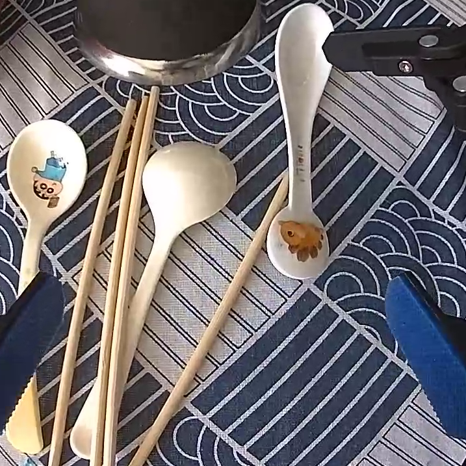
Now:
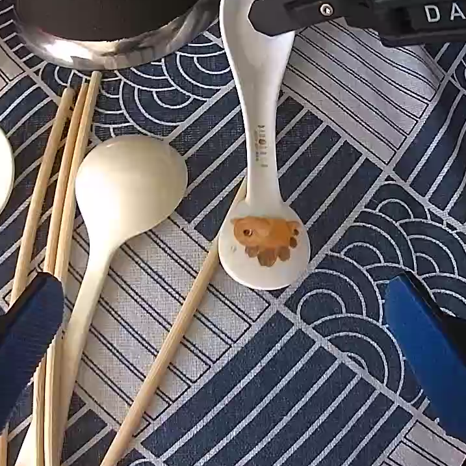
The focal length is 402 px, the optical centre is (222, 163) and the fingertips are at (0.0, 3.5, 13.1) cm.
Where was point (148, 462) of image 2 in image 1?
[196, 419]
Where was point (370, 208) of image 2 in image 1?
[384, 208]
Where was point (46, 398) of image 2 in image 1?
[111, 361]
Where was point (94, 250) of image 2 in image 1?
[158, 236]
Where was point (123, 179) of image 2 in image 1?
[183, 177]
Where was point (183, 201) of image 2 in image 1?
[232, 198]
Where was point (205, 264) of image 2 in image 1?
[250, 249]
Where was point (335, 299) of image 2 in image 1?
[355, 280]
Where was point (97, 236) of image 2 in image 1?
[161, 225]
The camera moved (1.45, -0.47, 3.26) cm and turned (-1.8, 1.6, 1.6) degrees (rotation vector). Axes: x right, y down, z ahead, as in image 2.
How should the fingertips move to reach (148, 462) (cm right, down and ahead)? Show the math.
Same point in image 1: (196, 419)
Lens distortion: too large to triangulate
Estimated depth ~ 11.1 cm
Right of the camera ~ -2.6 cm
Down from the camera ~ 10.6 cm
Offset = (right, down, depth) - fingertips = (-2.6, 10.6, 11.1) - (0.0, 3.5, 13.1) = (-2.6, 7.1, -2.0) cm
If I closed now, would that point be between the fingertips? no
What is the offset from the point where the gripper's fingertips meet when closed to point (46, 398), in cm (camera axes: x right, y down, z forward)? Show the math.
Same point in image 1: (111, 361)
Lens distortion: too large to triangulate
Estimated depth ~ 11.2 cm
Right of the camera ~ -6.1 cm
Down from the camera ~ 8.1 cm
Offset = (right, down, depth) - fingertips = (-6.1, 8.1, 11.2) - (0.0, 3.5, 13.1) = (-6.1, 4.6, -1.9) cm
If I closed now, would that point be between the fingertips? no
